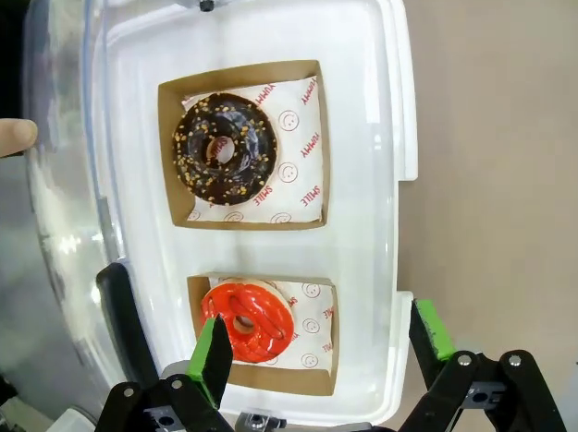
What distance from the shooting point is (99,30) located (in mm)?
279

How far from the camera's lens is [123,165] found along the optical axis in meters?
0.33

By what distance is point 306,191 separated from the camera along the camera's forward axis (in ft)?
0.94

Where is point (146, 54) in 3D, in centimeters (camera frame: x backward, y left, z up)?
(-28.9, 14.3, 16.3)

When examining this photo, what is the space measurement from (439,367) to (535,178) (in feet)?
0.80

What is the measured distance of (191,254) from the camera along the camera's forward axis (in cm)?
33.1

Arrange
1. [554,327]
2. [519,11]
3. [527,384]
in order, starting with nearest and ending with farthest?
[527,384] < [519,11] < [554,327]

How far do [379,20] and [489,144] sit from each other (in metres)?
0.14

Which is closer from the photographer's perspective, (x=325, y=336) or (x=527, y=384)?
(x=527, y=384)

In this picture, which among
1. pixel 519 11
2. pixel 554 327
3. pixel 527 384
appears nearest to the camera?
pixel 527 384

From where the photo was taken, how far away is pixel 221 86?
271 millimetres

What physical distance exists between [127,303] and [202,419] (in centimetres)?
6.0

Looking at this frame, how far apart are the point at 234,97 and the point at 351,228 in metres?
0.15

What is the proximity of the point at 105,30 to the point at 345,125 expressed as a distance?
0.879ft

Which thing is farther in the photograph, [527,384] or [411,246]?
[411,246]

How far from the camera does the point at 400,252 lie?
0.29 metres

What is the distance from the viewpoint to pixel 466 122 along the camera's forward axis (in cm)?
25.1

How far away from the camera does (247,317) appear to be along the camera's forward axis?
0.992 ft

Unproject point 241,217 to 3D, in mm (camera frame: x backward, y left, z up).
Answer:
(-296, 42, -1)

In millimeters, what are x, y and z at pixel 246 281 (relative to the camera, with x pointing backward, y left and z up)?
(-301, 39, -60)

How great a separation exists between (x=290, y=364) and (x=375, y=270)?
14.1 centimetres

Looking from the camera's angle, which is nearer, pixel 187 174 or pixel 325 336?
pixel 187 174

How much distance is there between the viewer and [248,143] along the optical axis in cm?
25.9
